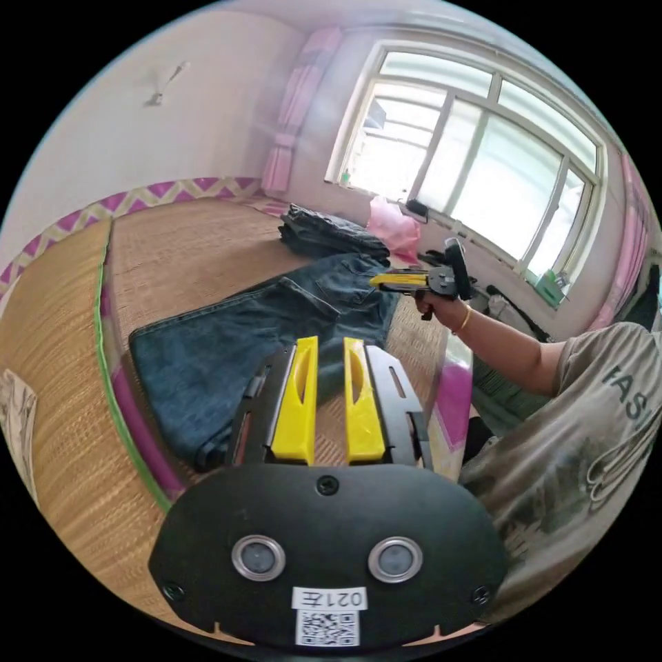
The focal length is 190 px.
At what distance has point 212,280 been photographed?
481 millimetres

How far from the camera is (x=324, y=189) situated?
1.59 metres

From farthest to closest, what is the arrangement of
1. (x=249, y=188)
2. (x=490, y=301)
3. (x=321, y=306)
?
(x=249, y=188) → (x=490, y=301) → (x=321, y=306)

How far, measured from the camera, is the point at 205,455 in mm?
189

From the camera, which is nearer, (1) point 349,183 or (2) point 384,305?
(2) point 384,305

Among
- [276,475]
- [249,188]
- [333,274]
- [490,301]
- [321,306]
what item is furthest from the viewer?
[249,188]

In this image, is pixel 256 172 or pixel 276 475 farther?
pixel 256 172

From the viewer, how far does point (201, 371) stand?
27.6 cm

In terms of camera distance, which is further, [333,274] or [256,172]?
[256,172]

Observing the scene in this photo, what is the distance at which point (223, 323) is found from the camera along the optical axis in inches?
14.00

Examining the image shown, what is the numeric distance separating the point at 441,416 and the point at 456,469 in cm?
11.8

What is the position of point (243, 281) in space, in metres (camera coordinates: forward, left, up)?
(0.512, 0.262, 0.160)

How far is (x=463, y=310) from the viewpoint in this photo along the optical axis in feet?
1.21

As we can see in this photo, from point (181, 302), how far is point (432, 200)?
6.035 ft

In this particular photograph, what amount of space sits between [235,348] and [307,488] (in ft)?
1.08

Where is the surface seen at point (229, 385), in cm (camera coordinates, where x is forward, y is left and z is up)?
(28.0, 16.9, -7.7)

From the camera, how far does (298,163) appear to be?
1.52 m

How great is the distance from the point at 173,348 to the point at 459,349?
2.443ft

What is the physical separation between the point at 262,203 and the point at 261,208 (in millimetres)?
333

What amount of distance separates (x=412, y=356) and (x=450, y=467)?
27.0 cm

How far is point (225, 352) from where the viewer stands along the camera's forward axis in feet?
1.03

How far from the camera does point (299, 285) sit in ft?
1.73

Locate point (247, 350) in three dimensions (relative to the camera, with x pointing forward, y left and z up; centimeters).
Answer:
(33.4, 16.0, -2.4)
